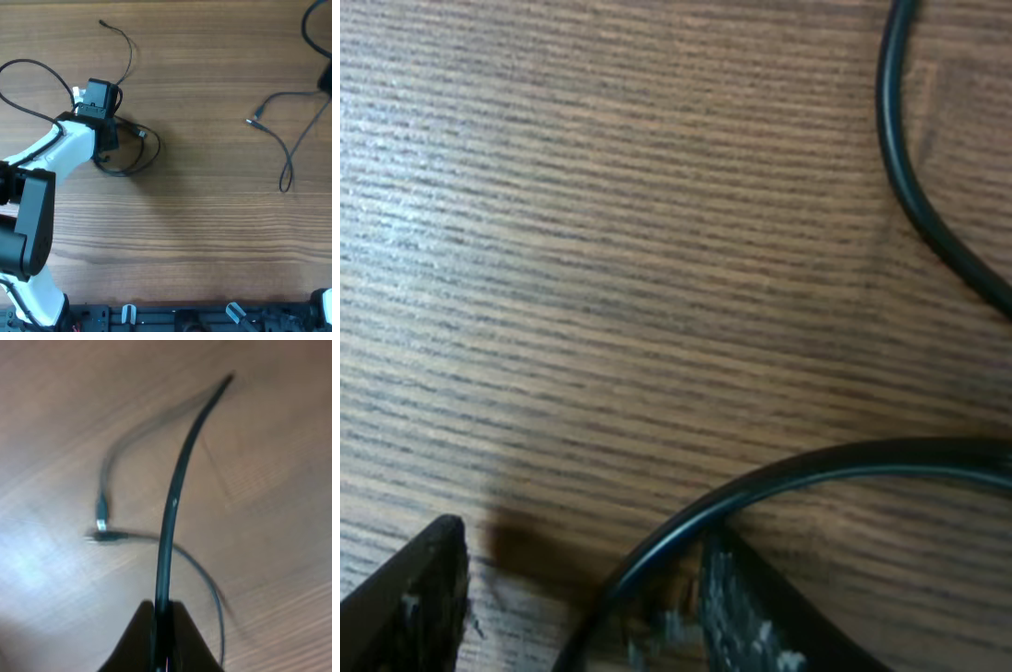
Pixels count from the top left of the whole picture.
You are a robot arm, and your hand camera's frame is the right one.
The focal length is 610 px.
Aligning the fingers with the coil at column 890, row 448, as seen in the wrist camera, takes a vertical move of 15 mm up.
To be level with the coil at column 890, row 448, the gripper must still advance 7 mm.
To grasp the coil at column 890, row 448, the jaws have to slide right.
